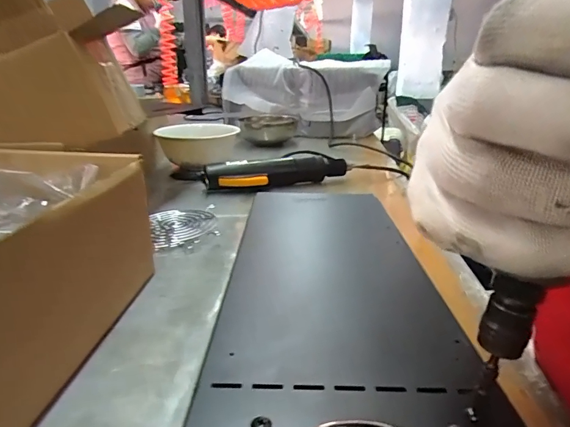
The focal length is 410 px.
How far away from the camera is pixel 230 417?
18.1 cm

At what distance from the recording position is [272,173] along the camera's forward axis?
0.582 meters

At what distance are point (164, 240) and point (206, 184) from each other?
16.4cm

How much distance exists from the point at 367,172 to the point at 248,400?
0.491 m

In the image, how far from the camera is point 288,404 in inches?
7.38

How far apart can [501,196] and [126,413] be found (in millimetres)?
206

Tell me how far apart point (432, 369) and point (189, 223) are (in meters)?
0.307

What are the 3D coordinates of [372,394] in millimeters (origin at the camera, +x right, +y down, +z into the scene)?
(42, 87, 194)

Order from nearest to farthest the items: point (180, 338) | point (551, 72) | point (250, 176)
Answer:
point (551, 72)
point (180, 338)
point (250, 176)

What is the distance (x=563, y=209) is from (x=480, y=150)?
0.029m

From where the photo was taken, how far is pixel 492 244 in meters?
0.133

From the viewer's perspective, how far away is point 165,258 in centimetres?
38.7

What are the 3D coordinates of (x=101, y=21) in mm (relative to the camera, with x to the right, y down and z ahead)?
(-171, -180, 379)

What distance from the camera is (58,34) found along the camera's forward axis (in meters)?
0.342

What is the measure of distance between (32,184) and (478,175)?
1.046 feet

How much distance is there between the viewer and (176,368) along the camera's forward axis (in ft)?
0.814

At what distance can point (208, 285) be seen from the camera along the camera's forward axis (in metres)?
0.341

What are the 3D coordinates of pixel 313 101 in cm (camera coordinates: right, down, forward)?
(6.5, -26.0, 93.9)

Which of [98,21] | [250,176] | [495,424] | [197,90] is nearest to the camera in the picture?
[495,424]

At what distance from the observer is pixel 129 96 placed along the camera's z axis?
0.439m

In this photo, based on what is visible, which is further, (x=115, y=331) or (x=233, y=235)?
(x=233, y=235)

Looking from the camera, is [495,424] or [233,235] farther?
[233,235]

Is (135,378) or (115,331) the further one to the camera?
(115,331)
